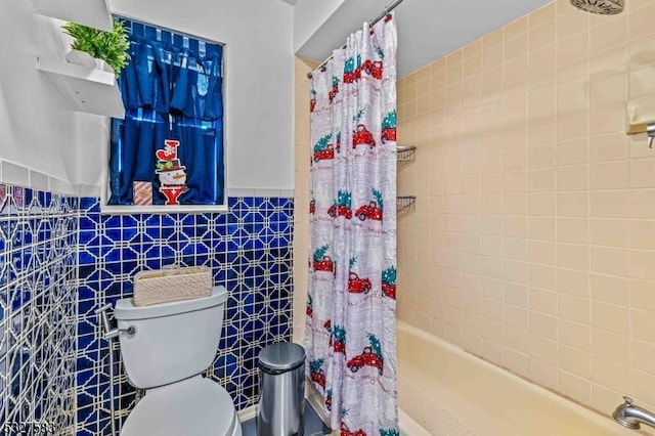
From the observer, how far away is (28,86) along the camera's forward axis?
0.83 m

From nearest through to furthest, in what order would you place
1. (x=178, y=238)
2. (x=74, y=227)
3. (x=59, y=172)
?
(x=59, y=172)
(x=74, y=227)
(x=178, y=238)

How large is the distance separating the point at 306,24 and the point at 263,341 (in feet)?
5.89

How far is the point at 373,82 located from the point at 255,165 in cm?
80

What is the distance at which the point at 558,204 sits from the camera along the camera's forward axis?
1417mm

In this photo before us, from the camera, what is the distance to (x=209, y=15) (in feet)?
5.49

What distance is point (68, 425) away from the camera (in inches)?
50.5

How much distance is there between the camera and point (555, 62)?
1.43 meters

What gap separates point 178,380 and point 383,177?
1234mm

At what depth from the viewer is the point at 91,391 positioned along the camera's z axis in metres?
1.42

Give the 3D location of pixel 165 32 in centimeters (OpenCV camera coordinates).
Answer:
(-80, -92, 160)

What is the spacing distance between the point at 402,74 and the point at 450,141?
2.12 ft

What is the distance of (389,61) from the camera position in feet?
4.20

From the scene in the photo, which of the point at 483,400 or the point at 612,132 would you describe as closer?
the point at 612,132

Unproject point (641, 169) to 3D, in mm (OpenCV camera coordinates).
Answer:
(1161, -180, 1193)

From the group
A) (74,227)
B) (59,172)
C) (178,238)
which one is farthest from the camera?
(178,238)

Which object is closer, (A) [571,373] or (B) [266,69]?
(A) [571,373]

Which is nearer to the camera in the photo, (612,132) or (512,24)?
(612,132)

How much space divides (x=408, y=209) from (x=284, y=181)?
886 mm

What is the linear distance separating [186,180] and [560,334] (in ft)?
6.22

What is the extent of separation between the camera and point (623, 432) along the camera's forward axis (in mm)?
1211

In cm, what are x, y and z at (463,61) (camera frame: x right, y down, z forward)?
(76, -88, 181)

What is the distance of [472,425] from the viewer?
158cm
